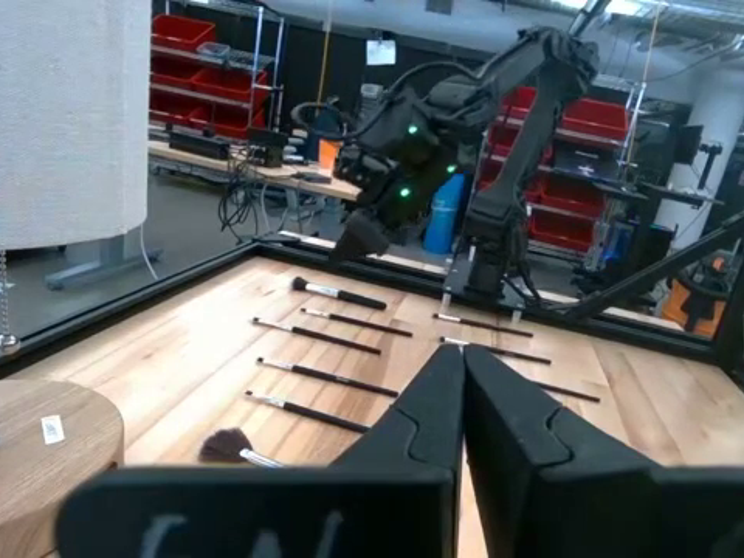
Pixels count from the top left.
hand move to the thin dark brush handle at pixel (329, 419) (centimeters; positive means left and up and forward): 8.4, -19.2, 25.5
